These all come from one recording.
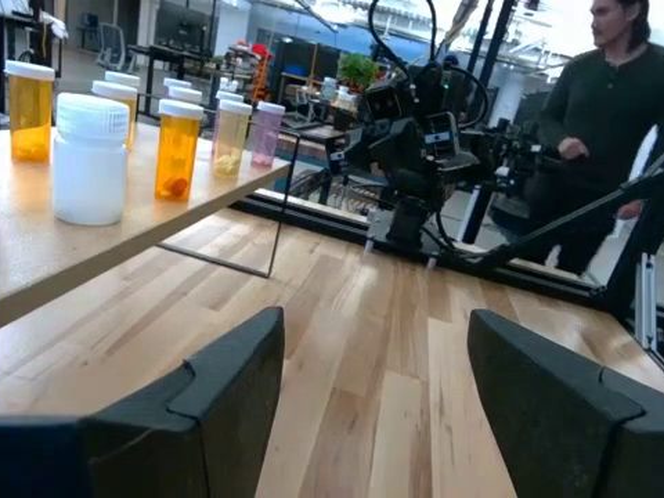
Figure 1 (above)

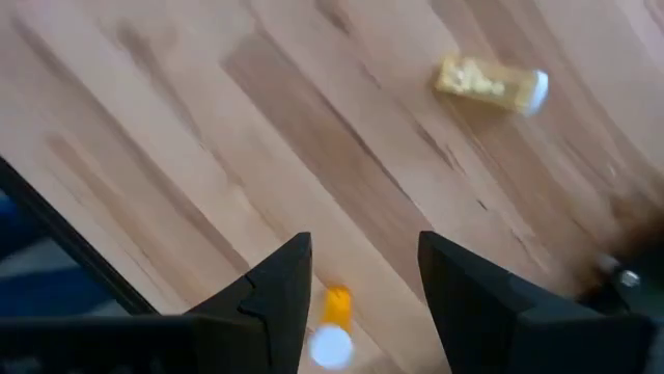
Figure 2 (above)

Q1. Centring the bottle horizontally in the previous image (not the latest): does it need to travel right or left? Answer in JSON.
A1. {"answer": "right"}

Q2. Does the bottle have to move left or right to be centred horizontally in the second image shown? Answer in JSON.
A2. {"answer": "left"}

